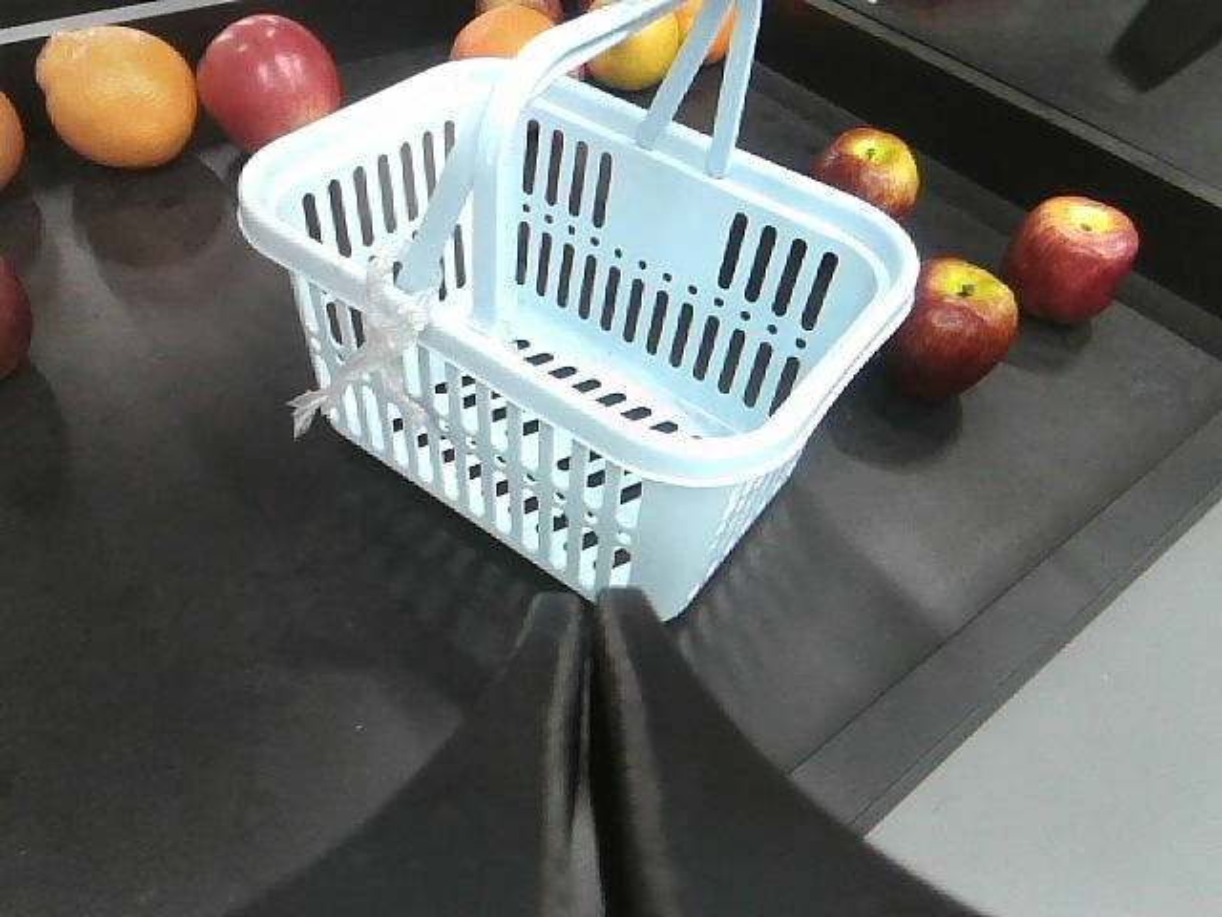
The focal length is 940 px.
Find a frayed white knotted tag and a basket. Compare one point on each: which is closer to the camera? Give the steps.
Frayed white knotted tag: pixel (363, 363), depth ≈ 35.5 cm
Basket: pixel (571, 363), depth ≈ 56.1 cm
Comparison: 35.5 < 56.1
Closer: frayed white knotted tag
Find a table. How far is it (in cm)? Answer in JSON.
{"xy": [189, 629], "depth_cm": 42.5}
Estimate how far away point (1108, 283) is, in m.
0.593
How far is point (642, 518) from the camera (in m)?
0.372
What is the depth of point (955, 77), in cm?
74.0
